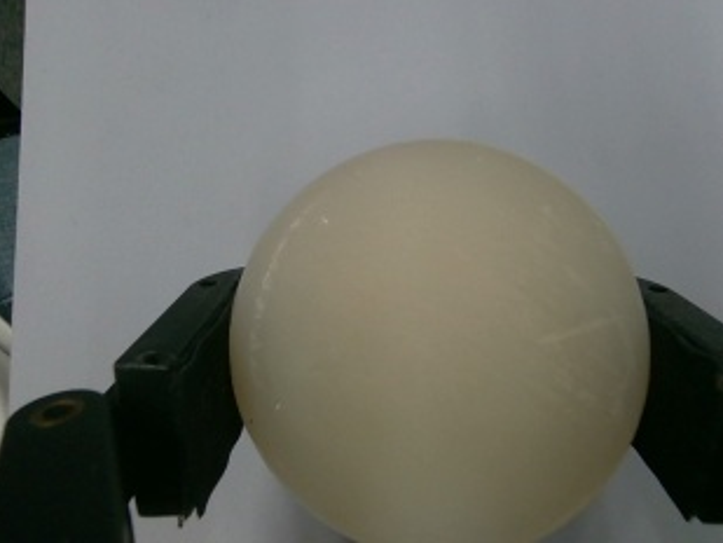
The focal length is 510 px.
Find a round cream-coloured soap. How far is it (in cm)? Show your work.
Pixel: (441, 342)
Edges: (232, 341), (646, 341)
Span in pixels = 646 - 232 = 414 px
Physical span ≈ 5.5 cm
Distance from the camera = focal length * physical span / span in pixels = 510 * 5.5 / 414 = 6.8 cm
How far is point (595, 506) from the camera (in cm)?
10.6
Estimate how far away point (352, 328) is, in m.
0.063
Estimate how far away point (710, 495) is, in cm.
6.1
